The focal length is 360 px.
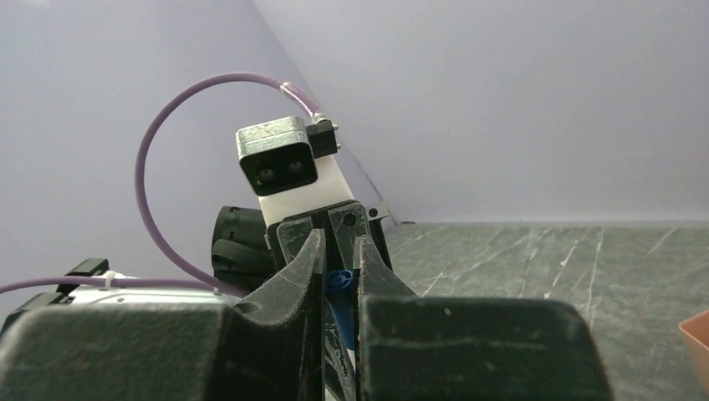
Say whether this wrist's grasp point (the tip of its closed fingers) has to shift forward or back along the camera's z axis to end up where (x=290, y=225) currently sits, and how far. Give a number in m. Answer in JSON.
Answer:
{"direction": "forward", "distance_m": 0.060}

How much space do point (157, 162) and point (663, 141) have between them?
0.844m

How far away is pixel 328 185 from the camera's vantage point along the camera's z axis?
227mm

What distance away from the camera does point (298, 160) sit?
0.705 feet

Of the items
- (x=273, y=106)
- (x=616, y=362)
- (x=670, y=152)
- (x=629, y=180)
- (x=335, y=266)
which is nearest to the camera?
(x=335, y=266)

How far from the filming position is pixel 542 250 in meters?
0.605

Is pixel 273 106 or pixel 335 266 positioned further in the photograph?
pixel 273 106

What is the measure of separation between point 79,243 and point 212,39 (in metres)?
0.490

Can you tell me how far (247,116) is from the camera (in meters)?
0.828

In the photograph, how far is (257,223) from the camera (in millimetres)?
293

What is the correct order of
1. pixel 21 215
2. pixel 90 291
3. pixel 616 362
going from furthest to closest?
pixel 21 215
pixel 616 362
pixel 90 291

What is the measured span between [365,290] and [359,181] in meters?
0.924

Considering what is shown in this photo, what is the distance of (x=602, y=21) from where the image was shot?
44.4 centimetres

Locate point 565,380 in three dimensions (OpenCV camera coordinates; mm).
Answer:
(17, 15, 30)

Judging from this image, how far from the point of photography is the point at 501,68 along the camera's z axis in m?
0.566

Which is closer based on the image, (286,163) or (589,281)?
(286,163)

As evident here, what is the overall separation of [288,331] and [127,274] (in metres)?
0.754

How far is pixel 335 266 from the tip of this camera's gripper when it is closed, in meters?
0.058

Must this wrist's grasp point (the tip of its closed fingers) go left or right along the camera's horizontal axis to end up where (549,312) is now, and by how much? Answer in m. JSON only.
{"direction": "right", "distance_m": 0.024}

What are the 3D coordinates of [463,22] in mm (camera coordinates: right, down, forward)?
(159, -274, 558)

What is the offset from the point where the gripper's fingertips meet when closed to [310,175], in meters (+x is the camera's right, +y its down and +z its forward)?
(-0.025, -0.033, 0.075)

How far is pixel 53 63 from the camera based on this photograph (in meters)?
0.625

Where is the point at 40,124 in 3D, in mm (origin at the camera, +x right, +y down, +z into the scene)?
(-546, -126, 611)

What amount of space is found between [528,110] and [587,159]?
0.394ft

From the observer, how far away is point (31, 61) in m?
0.608

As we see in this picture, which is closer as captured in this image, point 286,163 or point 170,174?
point 286,163

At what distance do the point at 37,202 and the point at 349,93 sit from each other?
620mm
